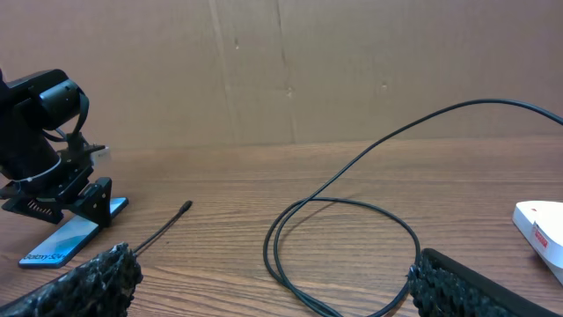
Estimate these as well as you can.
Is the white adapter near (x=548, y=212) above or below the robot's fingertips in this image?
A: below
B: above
B

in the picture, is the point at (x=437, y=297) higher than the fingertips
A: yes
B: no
B

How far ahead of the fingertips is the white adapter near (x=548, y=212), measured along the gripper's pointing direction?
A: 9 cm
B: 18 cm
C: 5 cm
B

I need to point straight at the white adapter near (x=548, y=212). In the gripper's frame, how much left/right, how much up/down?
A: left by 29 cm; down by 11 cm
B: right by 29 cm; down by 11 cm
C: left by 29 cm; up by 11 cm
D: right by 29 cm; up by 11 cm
B

